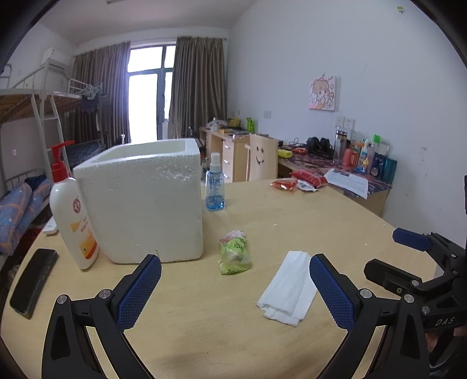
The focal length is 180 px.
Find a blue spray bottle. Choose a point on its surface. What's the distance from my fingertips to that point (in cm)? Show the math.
Where the fingertips would meet: at (234, 249), depth ≈ 13.1 cm
Blue spray bottle: at (214, 177), depth ≈ 37.9 cm
Forward = object depth − fingertip depth = 37.9 − 13.1 = 24.8 cm
Right of the fingertips ≈ -4.2 cm
Down from the fingertips ≈ -9.0 cm
Straight-line distance = √(forward² + right² + down²) = √(24.8² + (-4.2)² + (-9.0)²) = 26.7 cm
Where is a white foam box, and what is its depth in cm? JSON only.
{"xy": [140, 192], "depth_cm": 19.5}
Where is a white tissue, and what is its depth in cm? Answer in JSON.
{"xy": [286, 300], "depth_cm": 19.0}
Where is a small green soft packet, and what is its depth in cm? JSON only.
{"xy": [234, 261], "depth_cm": 23.8}
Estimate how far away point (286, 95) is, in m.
1.570
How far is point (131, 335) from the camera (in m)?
0.138
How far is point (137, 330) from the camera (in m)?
0.147
